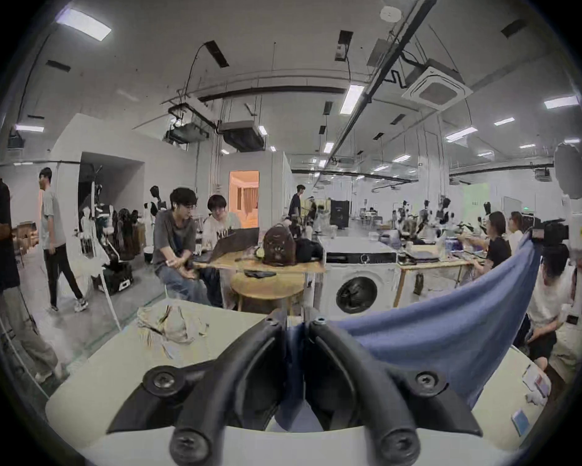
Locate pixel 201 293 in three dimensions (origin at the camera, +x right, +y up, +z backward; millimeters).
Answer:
(-747, -511, -1303)

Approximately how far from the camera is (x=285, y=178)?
21.535 ft

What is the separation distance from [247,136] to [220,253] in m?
4.575

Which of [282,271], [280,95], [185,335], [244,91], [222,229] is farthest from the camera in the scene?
[280,95]

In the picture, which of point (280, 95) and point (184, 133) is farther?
point (280, 95)

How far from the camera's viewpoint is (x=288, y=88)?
2832 mm

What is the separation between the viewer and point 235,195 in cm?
600.8

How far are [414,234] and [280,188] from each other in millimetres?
4695

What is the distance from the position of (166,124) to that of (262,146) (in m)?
3.392

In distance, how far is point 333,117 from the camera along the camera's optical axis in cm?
631.4

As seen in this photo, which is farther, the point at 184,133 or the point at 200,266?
the point at 184,133

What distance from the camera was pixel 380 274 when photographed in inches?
47.69

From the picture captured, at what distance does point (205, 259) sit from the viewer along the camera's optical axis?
4.015 ft

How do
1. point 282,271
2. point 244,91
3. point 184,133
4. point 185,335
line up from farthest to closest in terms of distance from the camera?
point 184,133
point 244,91
point 282,271
point 185,335

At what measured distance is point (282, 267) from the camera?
1213 millimetres

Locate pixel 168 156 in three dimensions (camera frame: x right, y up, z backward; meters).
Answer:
(-3.595, 2.239, -4.058)

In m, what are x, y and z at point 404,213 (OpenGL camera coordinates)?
(4.080, 0.696, -5.450)

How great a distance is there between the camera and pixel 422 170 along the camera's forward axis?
16.491 feet

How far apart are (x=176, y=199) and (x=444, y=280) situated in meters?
4.109

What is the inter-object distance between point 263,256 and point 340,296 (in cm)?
67.3

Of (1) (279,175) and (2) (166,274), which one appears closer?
(2) (166,274)

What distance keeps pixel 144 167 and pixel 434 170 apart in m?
8.943

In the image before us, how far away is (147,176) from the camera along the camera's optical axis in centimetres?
338.3
